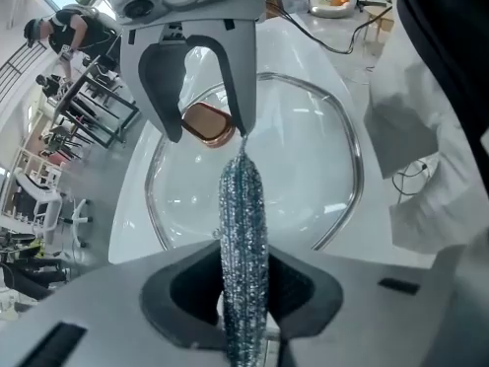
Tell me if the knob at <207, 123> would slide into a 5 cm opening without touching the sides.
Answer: Yep.
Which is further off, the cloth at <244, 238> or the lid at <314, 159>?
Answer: lid
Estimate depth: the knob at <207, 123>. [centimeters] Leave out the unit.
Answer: 13.8
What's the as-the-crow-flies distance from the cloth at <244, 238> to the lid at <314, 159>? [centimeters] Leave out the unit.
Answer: 13.6
